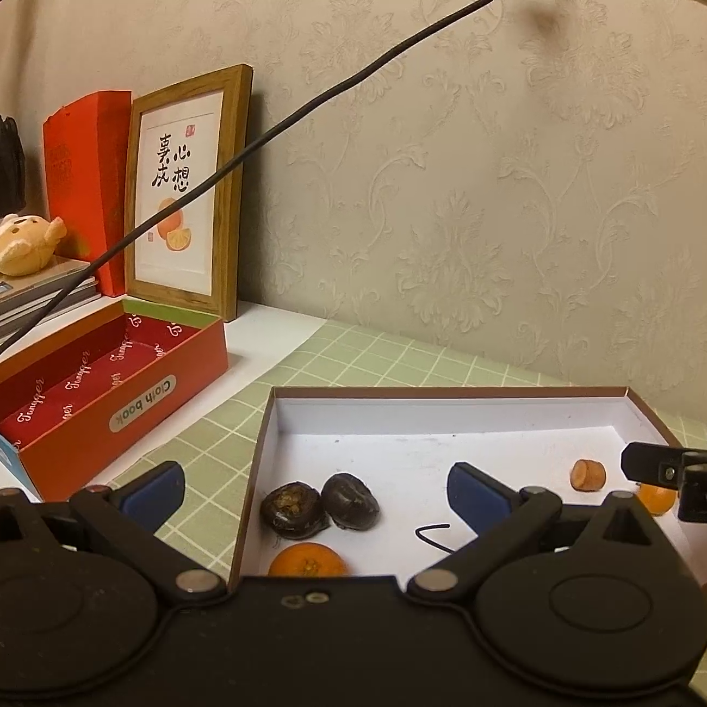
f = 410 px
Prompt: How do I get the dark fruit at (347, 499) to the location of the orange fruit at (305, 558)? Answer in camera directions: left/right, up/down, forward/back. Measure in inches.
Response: 0.9 in to the left, then 0.7 in down, then 1.8 in back.

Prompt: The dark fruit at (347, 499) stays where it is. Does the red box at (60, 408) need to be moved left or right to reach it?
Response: Right.

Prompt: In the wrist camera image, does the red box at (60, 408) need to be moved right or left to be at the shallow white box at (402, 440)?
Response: Right.

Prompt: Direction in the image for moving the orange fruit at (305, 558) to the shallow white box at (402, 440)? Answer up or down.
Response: Up.

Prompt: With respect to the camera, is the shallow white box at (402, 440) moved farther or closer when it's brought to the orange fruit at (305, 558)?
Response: Closer.

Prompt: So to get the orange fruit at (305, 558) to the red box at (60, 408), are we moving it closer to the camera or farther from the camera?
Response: Farther.

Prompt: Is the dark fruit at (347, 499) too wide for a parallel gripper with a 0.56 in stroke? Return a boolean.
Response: True

